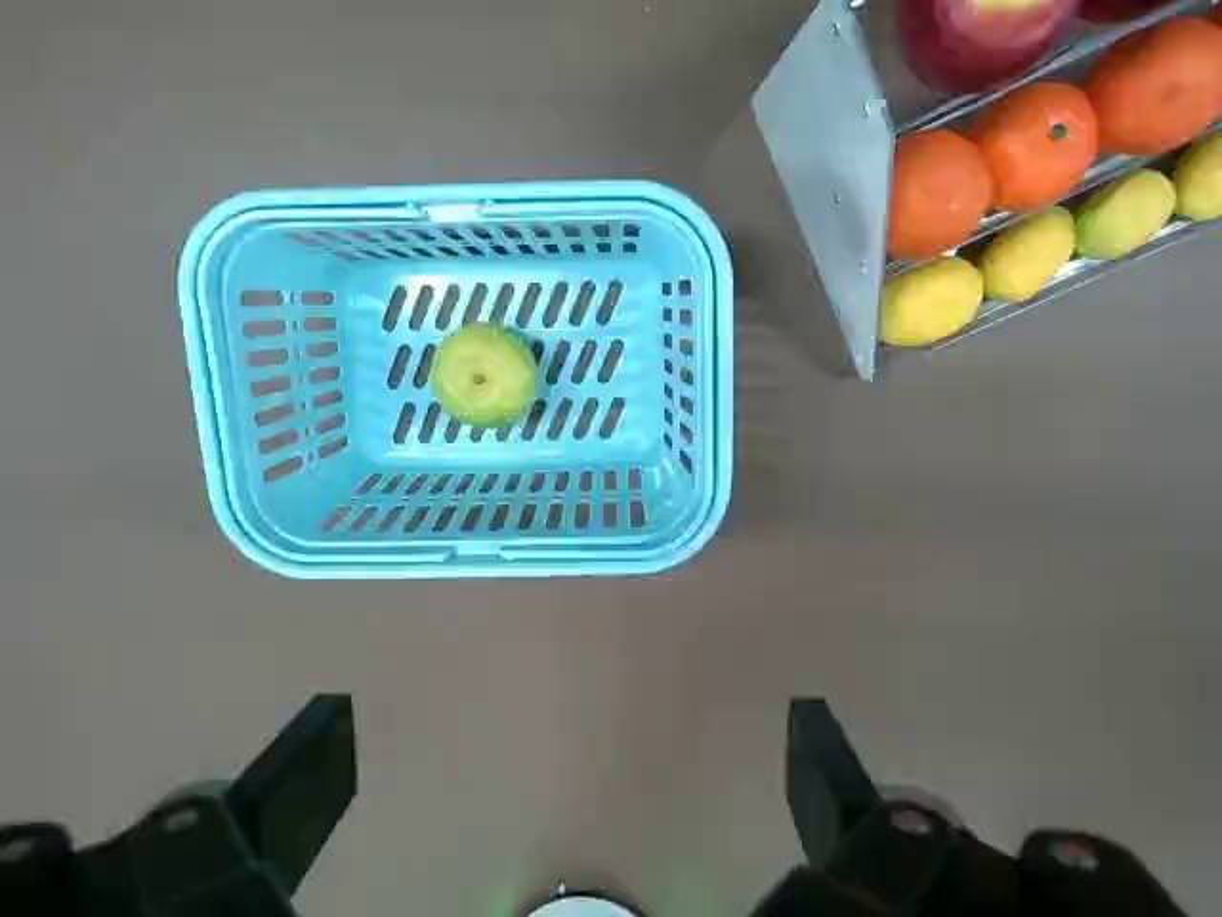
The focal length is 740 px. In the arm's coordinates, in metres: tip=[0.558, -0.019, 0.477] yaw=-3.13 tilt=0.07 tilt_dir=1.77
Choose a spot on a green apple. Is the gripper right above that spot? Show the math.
Green apple: at (485, 371)
Where the gripper would land: (606, 419)
Offset right in the picture ≈ -0.088 m
Offset up in the picture ≈ 0.044 m
Picture right, in the arm's axes = (cos(yaw), sin(yaw)) = (cos(-3.13), sin(-3.13)) = (-1.000, -0.012)
Picture up, in the arm's axes = (-sin(yaw), cos(yaw)) = (0.012, -1.000)
Move = offset right × picture right + offset up × picture up = -0.088 × (-1.000, -0.012) + 0.044 × (0.012, -1.000) = (0.089, -0.043) m
Target = tip + move = (0.558, -0.019) + (0.089, -0.043) = (0.647, -0.062) m
Length of the move = √(0.089² + (-0.043)²) = 0.099 m
Lined up (within 0.02 m)? 0.099 ≥ 0.02, so no
